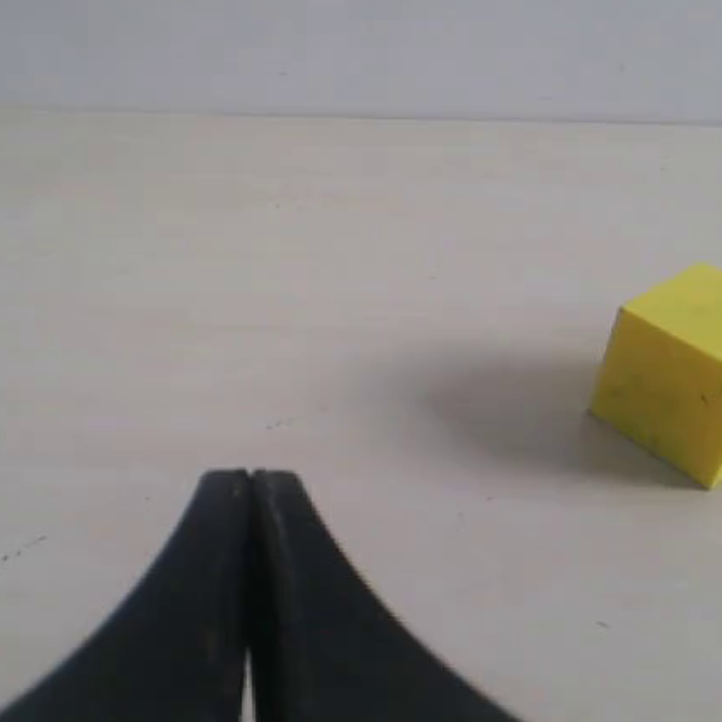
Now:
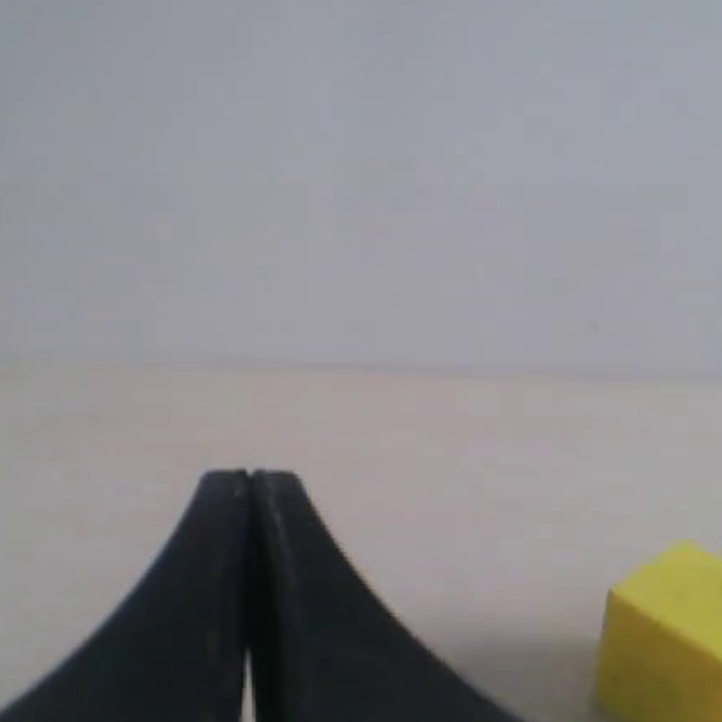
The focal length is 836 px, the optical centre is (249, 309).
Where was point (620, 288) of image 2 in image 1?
[653, 12]
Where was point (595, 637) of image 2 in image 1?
[596, 357]
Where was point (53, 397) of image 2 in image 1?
[39, 142]
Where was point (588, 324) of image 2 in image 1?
[613, 55]
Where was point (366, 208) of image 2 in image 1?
out of view
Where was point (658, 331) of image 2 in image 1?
[687, 61]
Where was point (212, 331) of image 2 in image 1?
[205, 70]
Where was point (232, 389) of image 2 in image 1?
[228, 132]
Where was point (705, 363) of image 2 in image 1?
out of view
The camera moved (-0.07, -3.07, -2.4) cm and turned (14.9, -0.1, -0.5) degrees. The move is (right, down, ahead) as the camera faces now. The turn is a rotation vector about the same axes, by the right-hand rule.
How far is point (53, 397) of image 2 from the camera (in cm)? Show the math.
In image 1: (39, 142)
Lens distortion: small
Without the rotation = (39, 142) rotated by (-14.9, 0.1, 0.5) degrees = (45, 360)
Shift in y = 360 - 397 = -37 px
Pixels from centre = 360 - 309 = 51 px
Depth = (focal length * move down - pixels from centre * move ahead) / shift = (836 * (-3.07) - 51 * (-2.4)) / (-37) = (-2566.52 - (-122.4)) / (-37) = -2444.12 / (-37) = 66.1 cm
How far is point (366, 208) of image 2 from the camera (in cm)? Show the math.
In image 1: out of view, so can't triangulate
Estimated depth ≈ 65.6 cm
